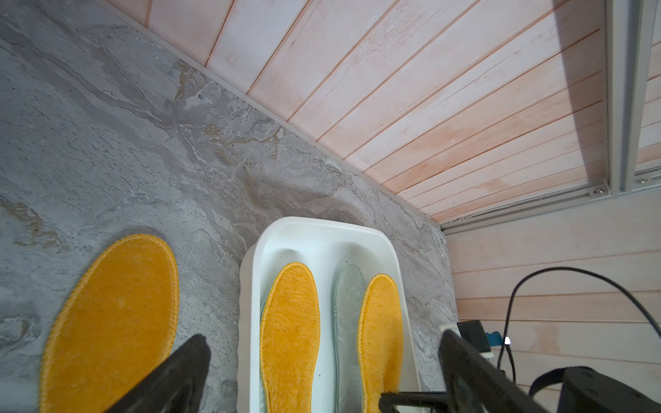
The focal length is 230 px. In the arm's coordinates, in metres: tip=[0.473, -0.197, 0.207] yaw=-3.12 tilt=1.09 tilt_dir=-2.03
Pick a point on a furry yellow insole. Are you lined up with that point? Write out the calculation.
Furry yellow insole: at (379, 324)
Going straight down, the gripper lands at: (192, 333)
Gap right in the image: about 0.204 m
Gap up in the image: about 0.009 m
Image right, in the arm's axes = (cos(yaw), sin(yaw)) = (cos(-3.12), sin(-3.12)) = (-1.000, -0.022)
Image up, in the arm's axes = (-sin(yaw), cos(yaw)) = (0.022, -1.000)
Move = gap right * image right + gap up * image up = 0.204 * (-1.000, -0.022) + 0.009 * (0.022, -1.000) = (-0.204, -0.013) m
Target = tip + move = (0.473, -0.197) + (-0.204, -0.013) = (0.269, -0.210) m
Distance to move = sqrt((-0.204)^2 + (-0.013)^2) = 0.204 m
Lined up (within 0.02 m)? 0.204 >= 0.02, so no
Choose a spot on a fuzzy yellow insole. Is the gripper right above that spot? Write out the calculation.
Fuzzy yellow insole: at (290, 330)
Going straight down, the gripper lands at: (192, 333)
Gap right in the image: about 0.093 m
Gap up in the image: about 0.003 m
Image right, in the arm's axes = (cos(yaw), sin(yaw)) = (cos(-3.12), sin(-3.12)) = (-1.000, -0.022)
Image up, in the arm's axes = (-sin(yaw), cos(yaw)) = (0.022, -1.000)
Move = gap right * image right + gap up * image up = 0.093 * (-1.000, -0.022) + 0.003 * (0.022, -1.000) = (-0.093, -0.005) m
Target = tip + move = (0.473, -0.197) + (-0.093, -0.005) = (0.380, -0.202) m
Distance to move = sqrt((-0.093)^2 + (-0.005)^2) = 0.093 m
Lined up (within 0.02 m)? 0.093 >= 0.02, so no
